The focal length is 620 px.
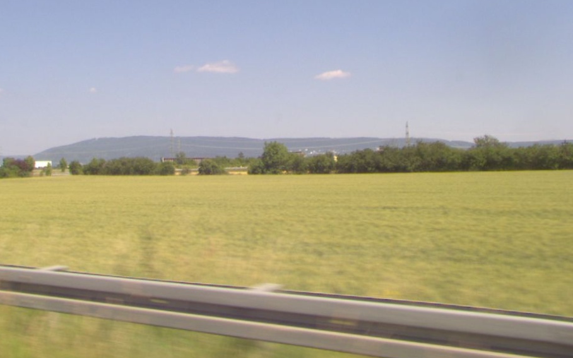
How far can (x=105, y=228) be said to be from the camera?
24.8 m

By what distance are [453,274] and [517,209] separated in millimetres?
19428

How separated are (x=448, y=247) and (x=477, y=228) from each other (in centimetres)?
496

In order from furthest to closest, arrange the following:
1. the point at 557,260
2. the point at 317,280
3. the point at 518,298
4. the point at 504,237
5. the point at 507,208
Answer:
the point at 507,208, the point at 504,237, the point at 557,260, the point at 317,280, the point at 518,298

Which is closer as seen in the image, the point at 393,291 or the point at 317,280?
the point at 393,291

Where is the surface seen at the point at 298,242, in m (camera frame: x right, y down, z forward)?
(0.36, 1.96, 20.24)

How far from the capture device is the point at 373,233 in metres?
22.2

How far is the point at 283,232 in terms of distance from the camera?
2230 cm

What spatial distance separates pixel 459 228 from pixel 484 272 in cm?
918

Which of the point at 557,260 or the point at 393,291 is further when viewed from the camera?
the point at 557,260

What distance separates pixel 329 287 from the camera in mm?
11322

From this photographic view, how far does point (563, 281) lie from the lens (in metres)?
13.0

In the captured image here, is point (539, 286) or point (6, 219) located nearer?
point (539, 286)

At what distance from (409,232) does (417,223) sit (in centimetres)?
316

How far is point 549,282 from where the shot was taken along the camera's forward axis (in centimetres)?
1268

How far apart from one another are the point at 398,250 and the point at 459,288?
17.2ft

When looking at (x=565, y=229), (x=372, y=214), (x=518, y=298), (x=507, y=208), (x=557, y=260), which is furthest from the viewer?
(x=507, y=208)

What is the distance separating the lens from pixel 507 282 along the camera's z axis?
472 inches

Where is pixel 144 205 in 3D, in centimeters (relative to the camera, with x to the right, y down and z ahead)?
(-940, 169, 4001)

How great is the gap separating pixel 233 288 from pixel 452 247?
9545 millimetres

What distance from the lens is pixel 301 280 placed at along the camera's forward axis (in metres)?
11.9

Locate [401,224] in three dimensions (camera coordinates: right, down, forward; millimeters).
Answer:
(4395, 1711, 24699)

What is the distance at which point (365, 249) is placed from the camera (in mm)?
18745
